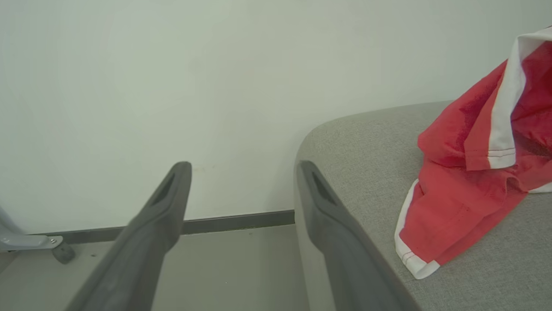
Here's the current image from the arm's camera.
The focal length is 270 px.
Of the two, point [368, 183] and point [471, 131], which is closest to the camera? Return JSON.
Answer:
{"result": "point [471, 131]"}
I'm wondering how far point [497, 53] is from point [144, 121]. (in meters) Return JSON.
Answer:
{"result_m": 0.746}
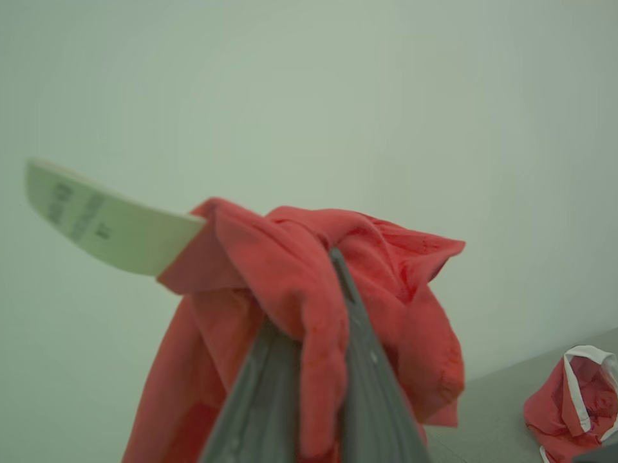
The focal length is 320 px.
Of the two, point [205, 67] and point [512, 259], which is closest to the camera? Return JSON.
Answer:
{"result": "point [205, 67]"}
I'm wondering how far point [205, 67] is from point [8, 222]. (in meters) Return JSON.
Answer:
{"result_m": 0.418}
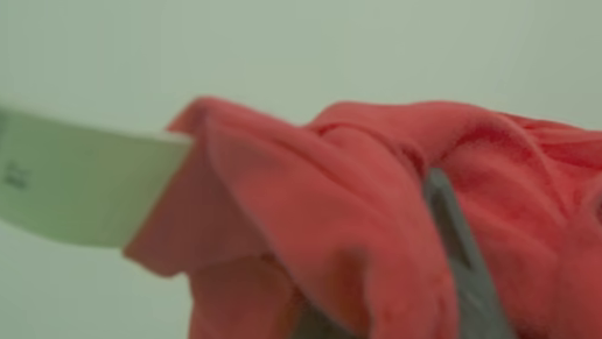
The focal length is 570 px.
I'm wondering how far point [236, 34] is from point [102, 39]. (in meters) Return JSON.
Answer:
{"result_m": 0.124}
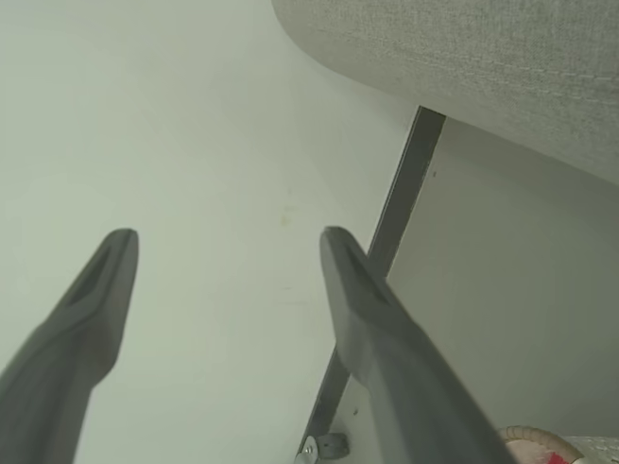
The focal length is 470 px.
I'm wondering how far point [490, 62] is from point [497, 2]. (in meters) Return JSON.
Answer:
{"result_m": 0.026}
